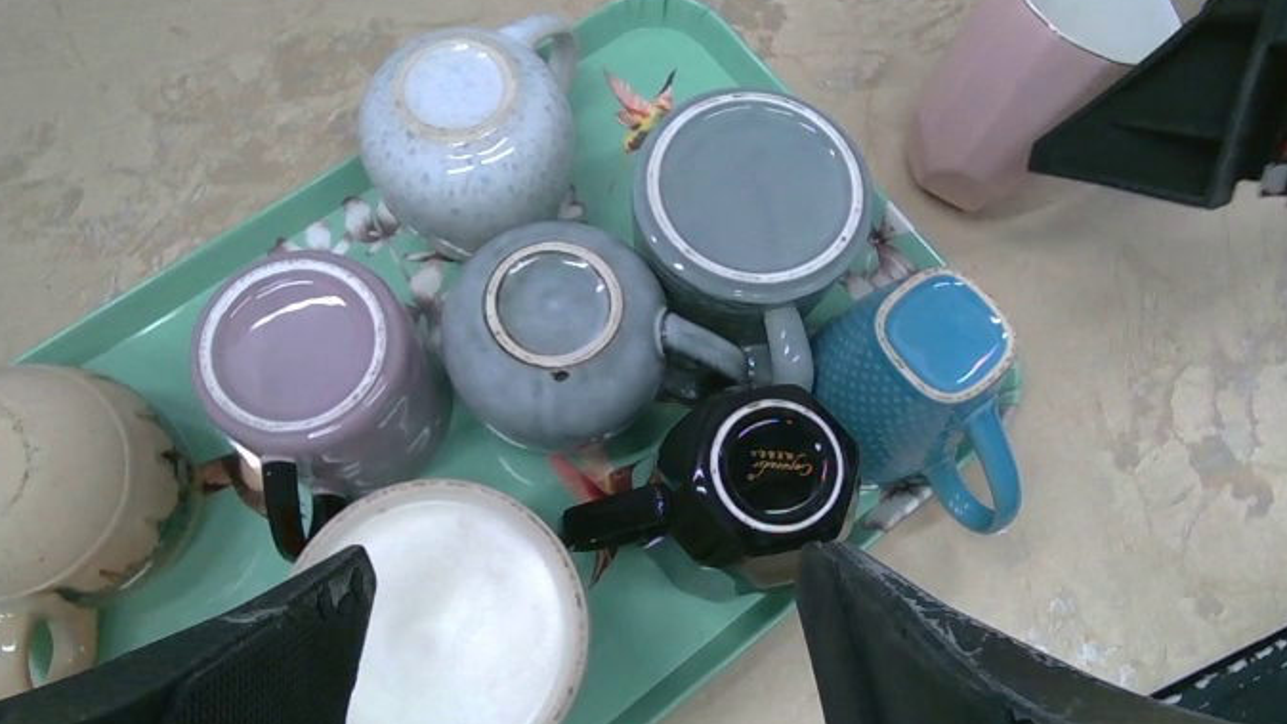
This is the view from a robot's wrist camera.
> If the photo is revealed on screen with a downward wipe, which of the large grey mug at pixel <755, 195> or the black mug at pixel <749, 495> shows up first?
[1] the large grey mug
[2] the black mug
[1]
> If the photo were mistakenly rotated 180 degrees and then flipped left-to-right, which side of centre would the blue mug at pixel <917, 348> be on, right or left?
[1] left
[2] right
[2]
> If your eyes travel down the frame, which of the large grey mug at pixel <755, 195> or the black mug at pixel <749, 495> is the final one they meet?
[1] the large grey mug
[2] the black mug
[2]
